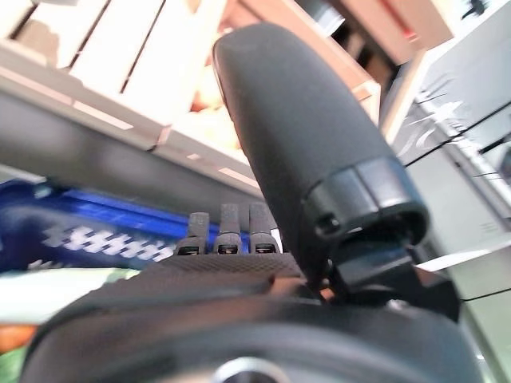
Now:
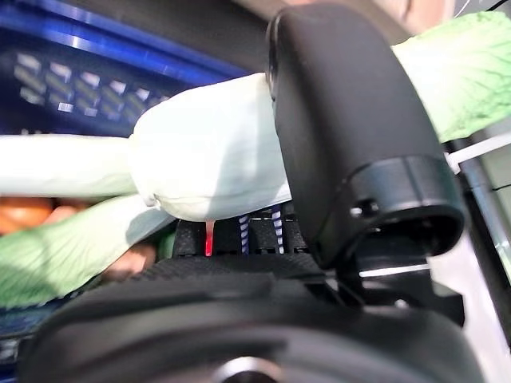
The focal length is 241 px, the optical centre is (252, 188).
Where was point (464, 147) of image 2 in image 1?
[425, 258]
